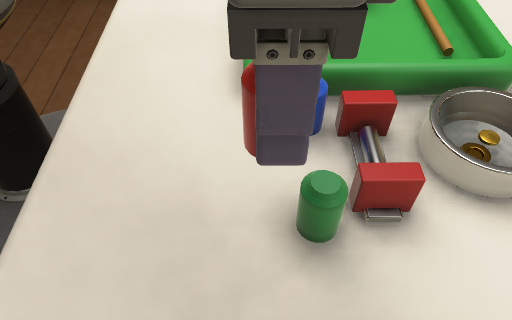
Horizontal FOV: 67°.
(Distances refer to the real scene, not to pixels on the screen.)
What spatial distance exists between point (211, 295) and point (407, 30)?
0.409 metres

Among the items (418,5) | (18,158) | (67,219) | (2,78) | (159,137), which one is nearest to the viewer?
(67,219)

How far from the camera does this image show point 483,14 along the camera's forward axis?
18.43 inches

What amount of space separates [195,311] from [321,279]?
0.096 meters

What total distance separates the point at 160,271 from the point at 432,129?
26.5cm

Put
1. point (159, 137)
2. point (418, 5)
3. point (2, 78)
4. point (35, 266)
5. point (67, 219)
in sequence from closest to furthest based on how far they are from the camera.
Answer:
point (35, 266)
point (67, 219)
point (159, 137)
point (418, 5)
point (2, 78)

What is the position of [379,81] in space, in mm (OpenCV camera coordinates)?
(132, -84, 413)

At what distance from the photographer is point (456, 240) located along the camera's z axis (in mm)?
316

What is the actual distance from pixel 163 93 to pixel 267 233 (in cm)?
21.3

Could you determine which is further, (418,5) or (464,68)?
(418,5)

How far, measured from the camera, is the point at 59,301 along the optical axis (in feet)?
0.938

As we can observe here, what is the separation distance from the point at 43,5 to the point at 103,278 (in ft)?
7.163

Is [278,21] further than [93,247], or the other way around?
[93,247]

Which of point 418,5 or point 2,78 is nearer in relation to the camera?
point 418,5

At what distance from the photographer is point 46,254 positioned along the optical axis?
311 mm

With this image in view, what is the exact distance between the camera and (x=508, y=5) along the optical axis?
0.561 meters

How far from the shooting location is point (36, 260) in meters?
0.307

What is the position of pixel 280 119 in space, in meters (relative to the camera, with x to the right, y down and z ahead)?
(0.012, -0.020, 0.190)

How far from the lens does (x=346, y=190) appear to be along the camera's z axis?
11.24 inches

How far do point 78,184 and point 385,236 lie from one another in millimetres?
275

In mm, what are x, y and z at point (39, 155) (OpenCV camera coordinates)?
(-488, -10, 875)

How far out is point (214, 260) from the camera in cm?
30.6

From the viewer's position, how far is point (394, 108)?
1.189 ft
